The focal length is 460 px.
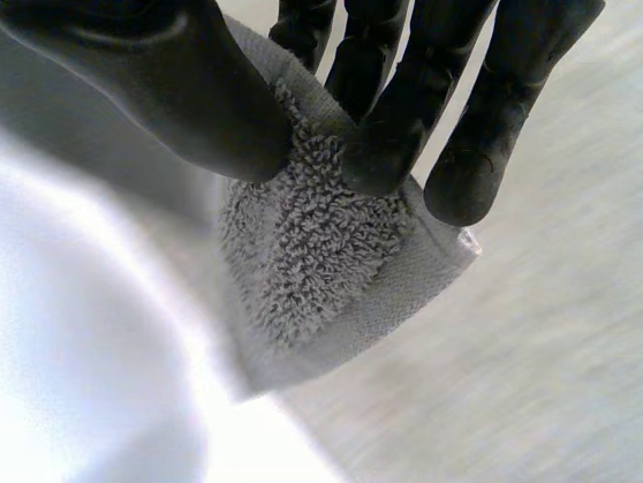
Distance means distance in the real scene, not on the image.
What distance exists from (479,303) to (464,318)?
1.00 inches

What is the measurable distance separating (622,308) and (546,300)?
0.08 metres

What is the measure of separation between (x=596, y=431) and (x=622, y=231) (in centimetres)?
22.6

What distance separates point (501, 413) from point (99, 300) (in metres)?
0.49

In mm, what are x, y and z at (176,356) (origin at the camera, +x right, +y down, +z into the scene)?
(-179, 142, 563)

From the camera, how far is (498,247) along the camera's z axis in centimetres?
53.4

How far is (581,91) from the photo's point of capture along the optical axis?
500mm

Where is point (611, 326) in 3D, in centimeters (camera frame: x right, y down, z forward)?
(32.0, 9.4, 50.5)

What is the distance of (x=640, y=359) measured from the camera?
0.50 metres

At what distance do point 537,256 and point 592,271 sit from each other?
5.9cm

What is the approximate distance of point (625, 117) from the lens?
1.605 feet

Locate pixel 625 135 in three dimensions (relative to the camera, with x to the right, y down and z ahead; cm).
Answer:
(33.1, -11.6, 49.0)

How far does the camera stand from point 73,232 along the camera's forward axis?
583 millimetres

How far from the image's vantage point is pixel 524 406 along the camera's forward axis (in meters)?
0.54

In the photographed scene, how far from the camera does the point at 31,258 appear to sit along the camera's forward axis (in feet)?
1.65

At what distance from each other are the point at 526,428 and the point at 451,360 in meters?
0.11

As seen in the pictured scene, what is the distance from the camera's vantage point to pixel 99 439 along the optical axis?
0.42 metres

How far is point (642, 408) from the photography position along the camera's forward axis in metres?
0.50
